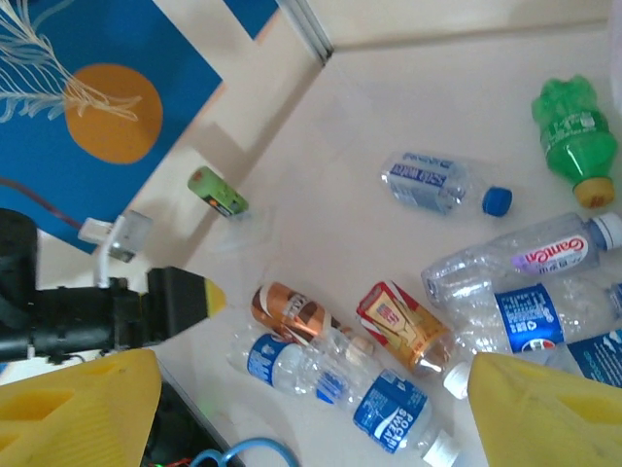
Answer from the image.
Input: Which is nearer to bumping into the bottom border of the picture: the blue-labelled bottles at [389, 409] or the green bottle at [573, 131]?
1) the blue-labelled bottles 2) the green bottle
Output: 1
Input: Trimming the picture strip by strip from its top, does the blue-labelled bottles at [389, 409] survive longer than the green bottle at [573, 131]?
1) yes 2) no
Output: 1
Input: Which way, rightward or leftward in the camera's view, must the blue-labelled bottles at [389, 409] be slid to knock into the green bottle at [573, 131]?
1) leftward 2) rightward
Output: 2
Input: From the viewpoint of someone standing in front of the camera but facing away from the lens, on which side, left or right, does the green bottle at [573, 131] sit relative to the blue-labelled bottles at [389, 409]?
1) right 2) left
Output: 1
